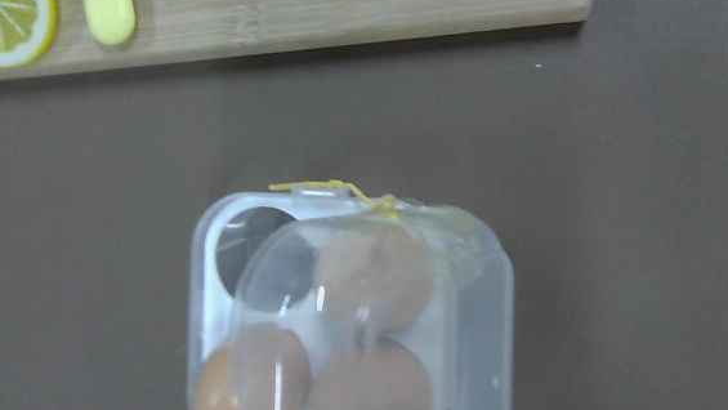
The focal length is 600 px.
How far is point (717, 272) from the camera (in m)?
0.236
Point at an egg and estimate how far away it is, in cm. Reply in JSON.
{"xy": [374, 390], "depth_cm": 20.2}
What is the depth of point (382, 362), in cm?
20.5
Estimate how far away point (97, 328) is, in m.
0.284
